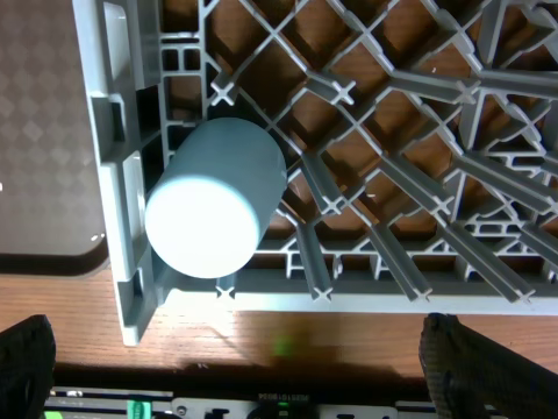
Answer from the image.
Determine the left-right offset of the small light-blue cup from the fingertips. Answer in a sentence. The side-to-side move that centers the gripper on the small light-blue cup is 10 millimetres to the left.
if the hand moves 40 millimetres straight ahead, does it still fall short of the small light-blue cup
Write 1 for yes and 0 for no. 1
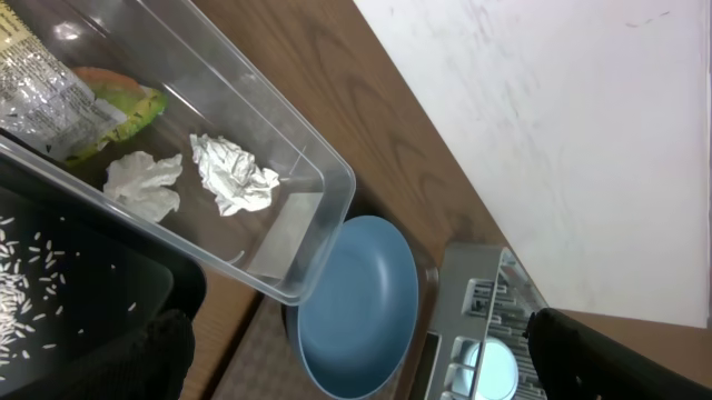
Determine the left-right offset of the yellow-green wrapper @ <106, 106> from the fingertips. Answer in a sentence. The side-to-side move that centers the gripper on the yellow-green wrapper @ <106, 106> is 172 millimetres to the left.
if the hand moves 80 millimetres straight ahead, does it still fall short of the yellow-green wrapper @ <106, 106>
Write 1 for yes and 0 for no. 1
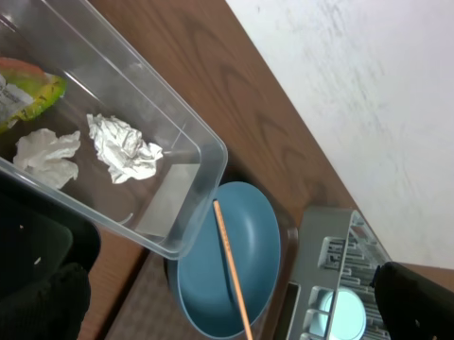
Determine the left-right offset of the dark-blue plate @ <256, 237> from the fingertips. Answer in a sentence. The side-to-side move that centers the gripper on the dark-blue plate @ <256, 237> is 42 millimetres to the right.
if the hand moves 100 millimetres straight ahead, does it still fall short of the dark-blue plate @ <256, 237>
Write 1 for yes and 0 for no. 1
